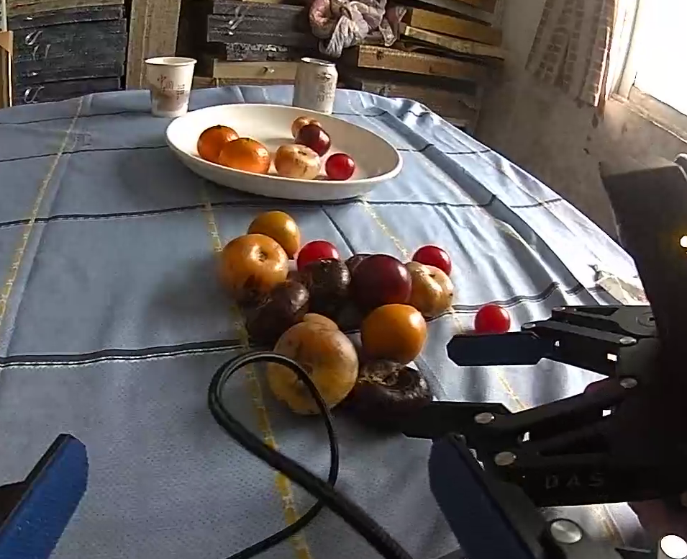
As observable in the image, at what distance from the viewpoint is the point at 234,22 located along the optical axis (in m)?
1.28

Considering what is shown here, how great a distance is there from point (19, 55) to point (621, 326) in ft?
5.16

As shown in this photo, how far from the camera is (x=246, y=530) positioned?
0.523 feet

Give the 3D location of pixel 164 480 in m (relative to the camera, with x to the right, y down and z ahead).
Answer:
(-0.077, 0.090, 0.170)

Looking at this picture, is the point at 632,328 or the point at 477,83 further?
the point at 477,83

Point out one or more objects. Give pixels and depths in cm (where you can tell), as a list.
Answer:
- can (316, 85): 64.6 cm
- blue checked tablecloth (48, 276): 25.9 cm
- paper cup (170, 85): 54.8 cm
- black cable (322, 490)

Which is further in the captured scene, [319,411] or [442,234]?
[442,234]

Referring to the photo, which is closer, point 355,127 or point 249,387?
point 249,387

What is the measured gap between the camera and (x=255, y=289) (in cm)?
26.9

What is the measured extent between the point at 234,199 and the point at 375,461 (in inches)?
10.84

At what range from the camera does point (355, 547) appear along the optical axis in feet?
0.53

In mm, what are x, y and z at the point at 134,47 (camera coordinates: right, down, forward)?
(-641, -784, 1197)

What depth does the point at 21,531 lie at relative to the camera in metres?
0.06

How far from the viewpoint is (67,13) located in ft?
3.30

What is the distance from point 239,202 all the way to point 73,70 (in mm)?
1220

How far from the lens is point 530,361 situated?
22.3 cm

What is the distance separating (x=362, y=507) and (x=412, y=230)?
29.0 centimetres

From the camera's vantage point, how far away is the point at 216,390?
0.22 m
